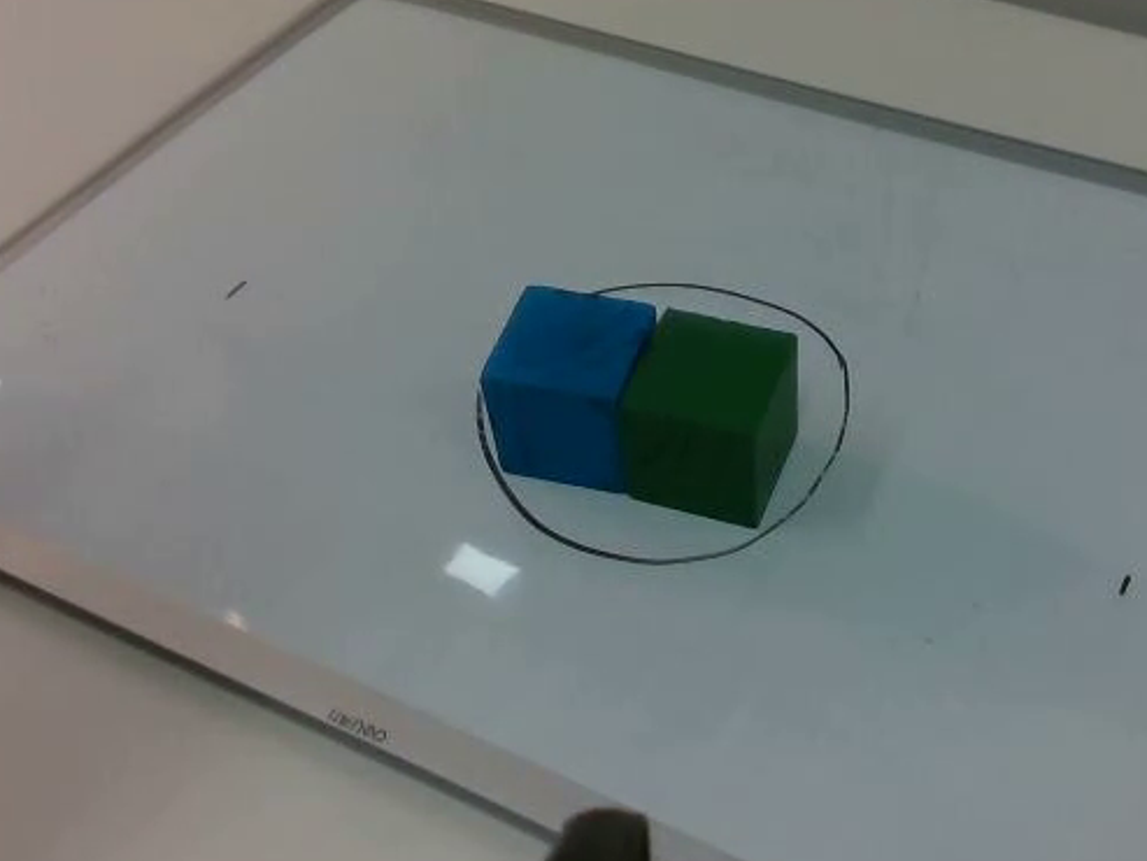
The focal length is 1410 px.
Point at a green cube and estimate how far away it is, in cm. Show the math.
Location: (708, 410)
Endpoints: (686, 511), (732, 321)
Size in pixels = sqrt((732 - 686)^2 + (511 - 321)^2) = 195 px
Real size: about 6.8 cm
Distance = focal length * real size / size in pixels = 1410 * 6.8 / 195 = 49.2 cm
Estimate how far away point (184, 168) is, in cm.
65.8
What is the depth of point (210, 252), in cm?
61.6
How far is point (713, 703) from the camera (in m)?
0.45
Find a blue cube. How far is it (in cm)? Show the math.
Location: (559, 368)
Endpoints: (545, 477), (579, 294)
Size in pixels = sqrt((579 - 545)^2 + (477 - 294)^2) = 186 px
Real size: about 6.6 cm
Distance = focal length * real size / size in pixels = 1410 * 6.6 / 186 = 50.0 cm
